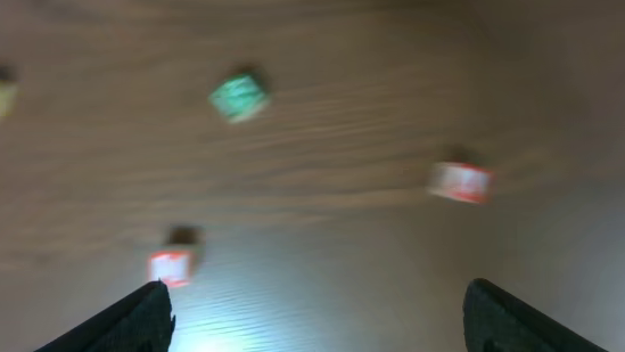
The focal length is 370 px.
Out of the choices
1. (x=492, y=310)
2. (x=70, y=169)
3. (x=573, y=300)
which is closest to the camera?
(x=492, y=310)

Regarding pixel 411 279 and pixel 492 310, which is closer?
pixel 492 310

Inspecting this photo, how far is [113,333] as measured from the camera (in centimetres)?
7.2

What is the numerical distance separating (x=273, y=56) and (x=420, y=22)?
14.6cm

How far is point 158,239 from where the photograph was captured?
0.352 meters

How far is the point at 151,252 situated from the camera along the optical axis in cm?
35.2

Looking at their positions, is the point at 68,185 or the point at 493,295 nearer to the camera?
the point at 493,295

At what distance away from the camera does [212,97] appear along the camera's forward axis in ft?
1.146

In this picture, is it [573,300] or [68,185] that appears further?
[573,300]

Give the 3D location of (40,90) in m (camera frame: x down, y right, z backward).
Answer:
(-0.080, -0.256, -0.343)

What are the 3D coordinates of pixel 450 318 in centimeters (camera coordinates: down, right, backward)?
(14.1, 13.7, -36.6)

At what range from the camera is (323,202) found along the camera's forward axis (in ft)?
1.171

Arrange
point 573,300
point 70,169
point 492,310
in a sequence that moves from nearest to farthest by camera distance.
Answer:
point 492,310 < point 70,169 < point 573,300

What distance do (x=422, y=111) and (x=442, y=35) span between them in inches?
2.98

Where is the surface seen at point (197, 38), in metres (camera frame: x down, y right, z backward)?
(-0.131, -0.109, -0.348)

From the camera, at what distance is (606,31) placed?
36.3cm

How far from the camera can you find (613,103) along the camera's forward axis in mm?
365

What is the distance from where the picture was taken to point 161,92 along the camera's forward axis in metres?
0.348

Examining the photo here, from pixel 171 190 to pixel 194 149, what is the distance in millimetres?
45

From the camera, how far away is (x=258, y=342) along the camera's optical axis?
14.14 inches

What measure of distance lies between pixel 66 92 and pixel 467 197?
396 millimetres

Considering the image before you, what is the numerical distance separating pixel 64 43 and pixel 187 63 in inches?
4.58

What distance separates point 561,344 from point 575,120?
15.13 inches
